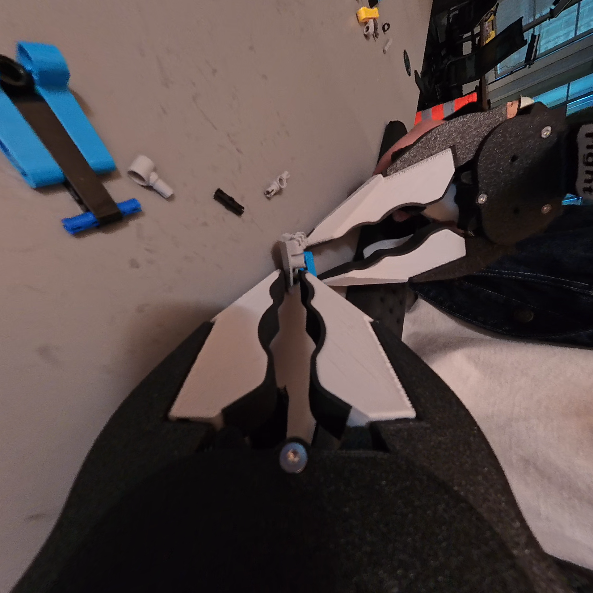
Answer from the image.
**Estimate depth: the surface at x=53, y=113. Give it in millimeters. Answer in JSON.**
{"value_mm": 75}

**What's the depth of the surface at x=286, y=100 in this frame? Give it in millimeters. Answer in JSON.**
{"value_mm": 169}

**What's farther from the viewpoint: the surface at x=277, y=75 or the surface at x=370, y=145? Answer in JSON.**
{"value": "surface at x=370, y=145"}

